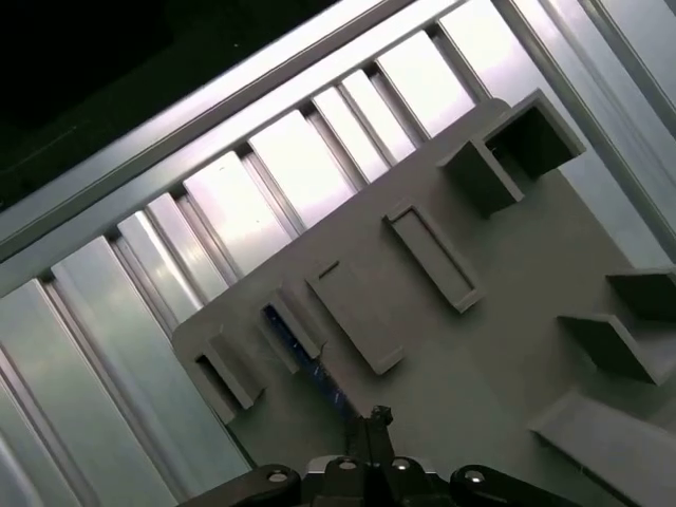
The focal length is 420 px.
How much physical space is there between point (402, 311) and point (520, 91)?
132mm

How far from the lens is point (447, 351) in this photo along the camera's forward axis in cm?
20.5

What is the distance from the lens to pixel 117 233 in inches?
8.43

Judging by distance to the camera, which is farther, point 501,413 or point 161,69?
point 161,69

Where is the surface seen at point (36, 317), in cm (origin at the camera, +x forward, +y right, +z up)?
(20.9, -15.1, -2.9)

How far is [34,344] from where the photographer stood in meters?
0.21

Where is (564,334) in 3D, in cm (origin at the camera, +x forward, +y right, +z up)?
(20.6, 11.3, -3.7)

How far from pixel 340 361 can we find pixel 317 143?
0.364ft

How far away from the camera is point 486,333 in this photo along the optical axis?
20.6cm

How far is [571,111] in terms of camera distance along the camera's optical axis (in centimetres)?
22.0

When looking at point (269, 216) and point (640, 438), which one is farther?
point (269, 216)

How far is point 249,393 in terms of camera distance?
18.4 centimetres

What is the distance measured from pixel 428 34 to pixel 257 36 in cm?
95.5

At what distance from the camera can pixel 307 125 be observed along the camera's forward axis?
21.7 centimetres

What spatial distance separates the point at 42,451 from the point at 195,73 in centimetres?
101.1

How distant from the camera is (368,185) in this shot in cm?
21.6

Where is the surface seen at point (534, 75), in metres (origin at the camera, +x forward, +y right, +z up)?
(0.220, 0.105, 0.098)

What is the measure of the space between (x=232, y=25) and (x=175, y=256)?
1027mm

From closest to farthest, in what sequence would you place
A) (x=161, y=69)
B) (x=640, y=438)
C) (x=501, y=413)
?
1. (x=640, y=438)
2. (x=501, y=413)
3. (x=161, y=69)

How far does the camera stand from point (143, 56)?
3.371ft

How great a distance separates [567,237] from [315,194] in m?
0.13

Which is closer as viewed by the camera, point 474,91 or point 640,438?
point 640,438

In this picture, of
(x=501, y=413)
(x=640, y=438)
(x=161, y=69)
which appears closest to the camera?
(x=640, y=438)
